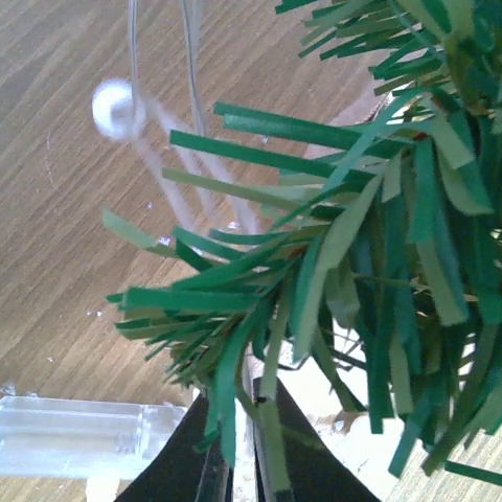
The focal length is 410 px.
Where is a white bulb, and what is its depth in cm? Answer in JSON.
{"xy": [118, 114], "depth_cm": 17.5}
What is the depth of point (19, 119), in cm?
16.7
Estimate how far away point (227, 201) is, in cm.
18.4
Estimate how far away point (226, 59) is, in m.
0.185
